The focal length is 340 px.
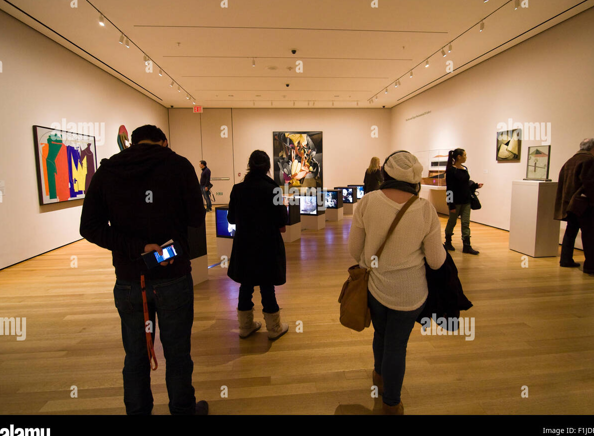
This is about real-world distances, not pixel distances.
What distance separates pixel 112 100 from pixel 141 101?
7.69 ft

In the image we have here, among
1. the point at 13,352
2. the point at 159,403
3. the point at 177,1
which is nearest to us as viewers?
the point at 159,403

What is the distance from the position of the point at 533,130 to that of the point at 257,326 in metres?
7.09

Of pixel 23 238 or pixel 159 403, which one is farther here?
pixel 23 238

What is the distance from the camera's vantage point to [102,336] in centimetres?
320

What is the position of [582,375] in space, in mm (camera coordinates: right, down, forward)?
(2066, 1139, 2411)

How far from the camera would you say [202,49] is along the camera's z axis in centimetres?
744

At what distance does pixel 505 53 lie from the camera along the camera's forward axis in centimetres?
780

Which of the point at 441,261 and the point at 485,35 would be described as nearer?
the point at 441,261

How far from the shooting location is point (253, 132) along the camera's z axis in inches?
582

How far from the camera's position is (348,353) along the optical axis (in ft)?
9.14

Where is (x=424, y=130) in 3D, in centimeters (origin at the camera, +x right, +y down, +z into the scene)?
(456, -312, 1199)

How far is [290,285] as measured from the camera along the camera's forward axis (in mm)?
4498

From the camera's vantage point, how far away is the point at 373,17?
5968 mm

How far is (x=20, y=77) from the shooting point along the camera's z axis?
5.88 metres

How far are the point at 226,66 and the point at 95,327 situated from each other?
7.19 m

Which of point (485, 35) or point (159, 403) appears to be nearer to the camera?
point (159, 403)

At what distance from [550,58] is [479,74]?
236 centimetres

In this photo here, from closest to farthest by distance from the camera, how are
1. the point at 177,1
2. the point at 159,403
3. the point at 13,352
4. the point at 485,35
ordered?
the point at 159,403 → the point at 13,352 → the point at 177,1 → the point at 485,35

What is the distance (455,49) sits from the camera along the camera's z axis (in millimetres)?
7707

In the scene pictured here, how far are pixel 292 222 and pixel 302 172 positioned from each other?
853cm

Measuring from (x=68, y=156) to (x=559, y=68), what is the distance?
9961 mm

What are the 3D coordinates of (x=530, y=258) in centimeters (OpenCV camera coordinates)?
(387, 68, 556)
